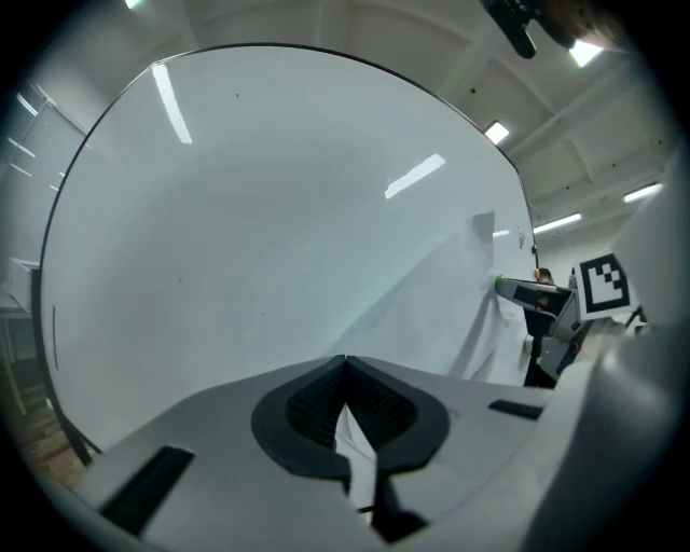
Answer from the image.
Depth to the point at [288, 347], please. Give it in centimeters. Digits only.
13.0
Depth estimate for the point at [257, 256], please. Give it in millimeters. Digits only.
128
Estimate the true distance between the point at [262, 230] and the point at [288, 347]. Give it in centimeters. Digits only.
10.5
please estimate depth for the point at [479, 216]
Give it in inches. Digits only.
8.7
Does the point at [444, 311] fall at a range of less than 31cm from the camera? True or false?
True.
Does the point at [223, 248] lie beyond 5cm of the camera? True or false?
True.
